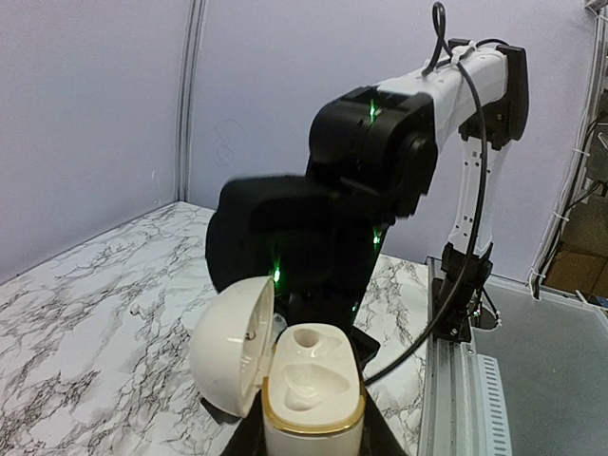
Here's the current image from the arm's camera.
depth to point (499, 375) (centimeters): 40
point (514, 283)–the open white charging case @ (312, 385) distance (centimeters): 79
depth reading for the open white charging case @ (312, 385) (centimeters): 8
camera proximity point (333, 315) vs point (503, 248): point (333, 315)
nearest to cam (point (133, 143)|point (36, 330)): point (36, 330)
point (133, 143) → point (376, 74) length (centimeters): 61
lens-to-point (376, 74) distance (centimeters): 65
